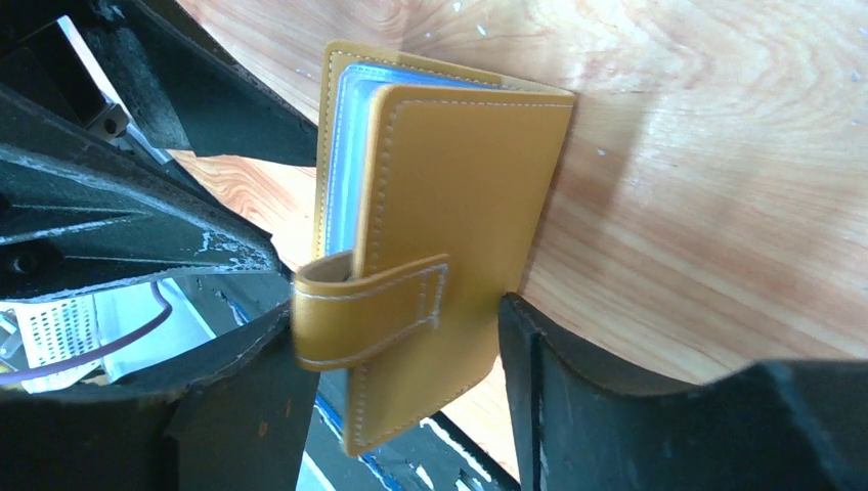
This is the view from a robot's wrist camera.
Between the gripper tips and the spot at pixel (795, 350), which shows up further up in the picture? the gripper tips
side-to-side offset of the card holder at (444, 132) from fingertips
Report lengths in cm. 0.9 right
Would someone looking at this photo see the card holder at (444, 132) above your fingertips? yes
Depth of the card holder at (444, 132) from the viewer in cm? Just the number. 10.0
